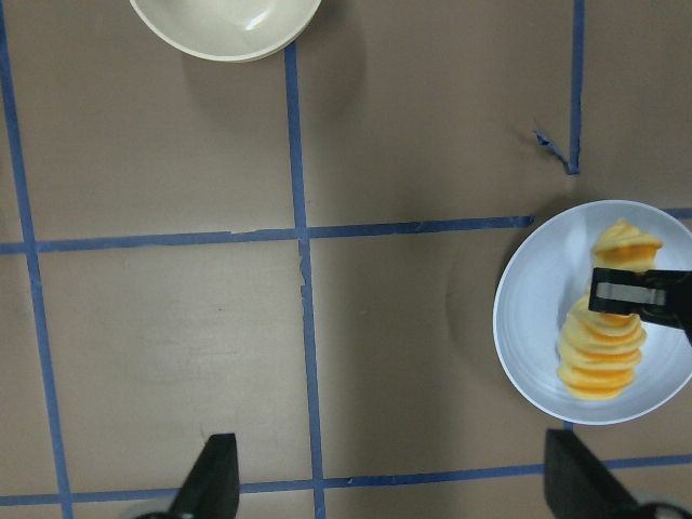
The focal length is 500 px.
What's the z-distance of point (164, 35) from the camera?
About 355 millimetres
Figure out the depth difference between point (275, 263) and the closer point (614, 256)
About 68 millimetres
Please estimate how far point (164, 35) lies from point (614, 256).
About 368 millimetres
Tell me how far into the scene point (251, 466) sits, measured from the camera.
About 475 millimetres
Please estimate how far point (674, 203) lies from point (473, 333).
About 214 millimetres
